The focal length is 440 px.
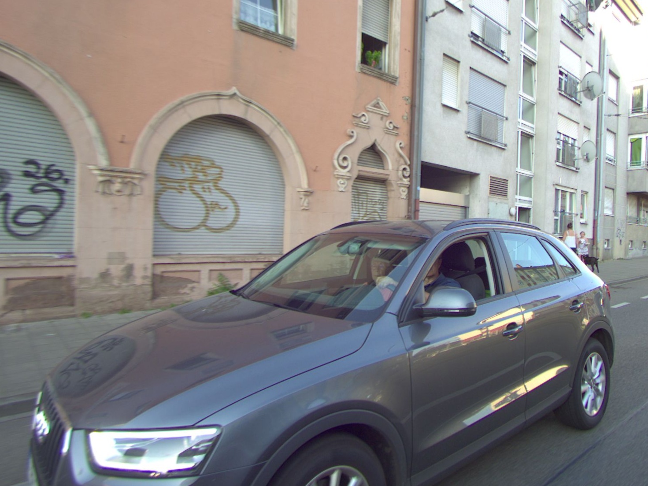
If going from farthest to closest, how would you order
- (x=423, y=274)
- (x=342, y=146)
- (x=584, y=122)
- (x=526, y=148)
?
(x=584, y=122)
(x=526, y=148)
(x=342, y=146)
(x=423, y=274)

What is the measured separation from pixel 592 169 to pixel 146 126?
1869 centimetres

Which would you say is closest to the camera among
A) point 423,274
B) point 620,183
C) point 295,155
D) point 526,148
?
point 423,274

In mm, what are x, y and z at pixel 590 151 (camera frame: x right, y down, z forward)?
(10701, -3535, 16806)

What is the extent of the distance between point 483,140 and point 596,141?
9.42 m

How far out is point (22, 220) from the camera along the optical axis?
6546 mm

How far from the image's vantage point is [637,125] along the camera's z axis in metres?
21.6

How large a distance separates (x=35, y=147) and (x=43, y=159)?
0.18 meters

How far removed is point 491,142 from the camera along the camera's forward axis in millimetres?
13171

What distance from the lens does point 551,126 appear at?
1579 cm

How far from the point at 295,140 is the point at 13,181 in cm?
462

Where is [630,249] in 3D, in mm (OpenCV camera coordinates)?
(16448, 336, 22508)

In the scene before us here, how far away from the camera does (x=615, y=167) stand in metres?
20.6

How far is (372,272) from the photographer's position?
3.88 m

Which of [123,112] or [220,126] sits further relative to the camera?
[220,126]

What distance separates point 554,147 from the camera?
1603 cm

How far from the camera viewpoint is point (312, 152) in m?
9.08

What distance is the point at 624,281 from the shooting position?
12757 mm

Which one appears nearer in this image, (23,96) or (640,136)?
(23,96)

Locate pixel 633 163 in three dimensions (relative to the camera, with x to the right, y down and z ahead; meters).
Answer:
(16.16, -3.98, 21.74)

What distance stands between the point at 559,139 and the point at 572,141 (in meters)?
0.70

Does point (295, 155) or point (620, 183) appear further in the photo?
point (620, 183)

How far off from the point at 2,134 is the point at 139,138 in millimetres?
1723
